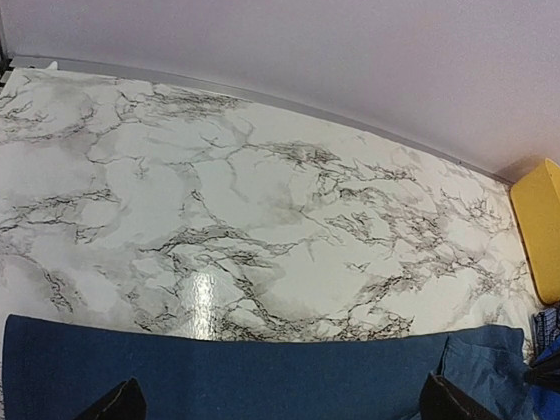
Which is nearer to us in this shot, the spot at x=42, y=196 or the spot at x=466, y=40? Of the two, the spot at x=42, y=196 and the spot at x=466, y=40, the one nearest the camera is the spot at x=42, y=196.
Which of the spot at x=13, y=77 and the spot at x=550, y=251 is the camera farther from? Given the spot at x=13, y=77 and the spot at x=550, y=251, the farther one from the lens is the spot at x=550, y=251.
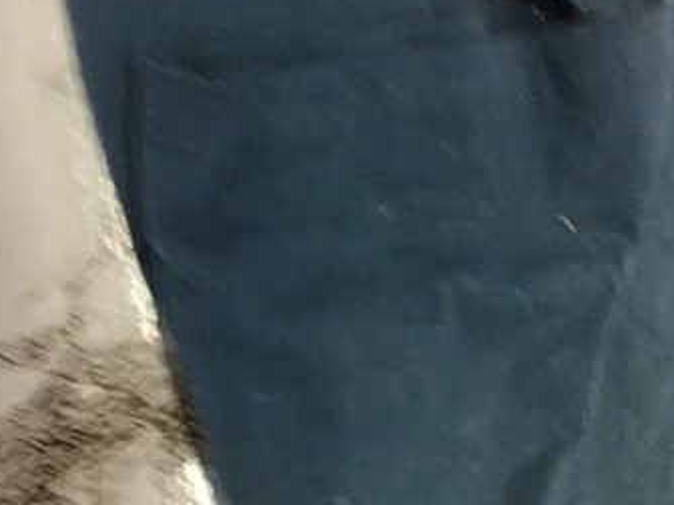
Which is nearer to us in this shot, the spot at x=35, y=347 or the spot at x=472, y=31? Of the two, the spot at x=35, y=347 and the spot at x=472, y=31, the one nearest the camera is the spot at x=35, y=347.
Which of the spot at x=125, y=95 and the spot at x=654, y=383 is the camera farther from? Given the spot at x=125, y=95 and the spot at x=654, y=383, the farther one from the lens is the spot at x=654, y=383.
